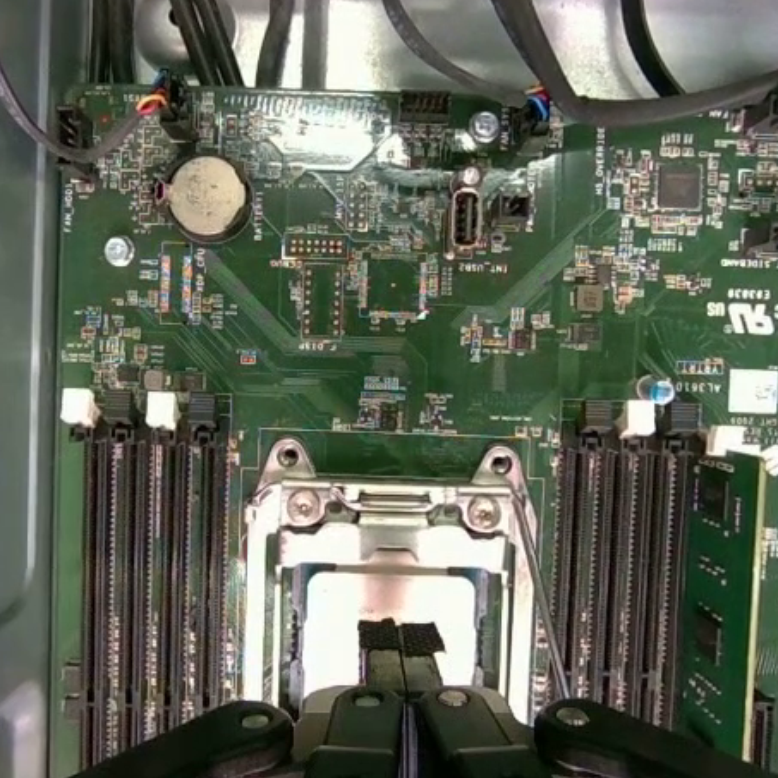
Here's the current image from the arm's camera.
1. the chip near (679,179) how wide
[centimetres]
Probably around 1.1 centimetres.
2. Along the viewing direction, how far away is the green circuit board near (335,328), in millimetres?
I'd say 179 millimetres.
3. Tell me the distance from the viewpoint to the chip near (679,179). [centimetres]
The depth is 17.7 centimetres.
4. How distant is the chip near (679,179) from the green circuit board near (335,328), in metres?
About 0.098 metres.
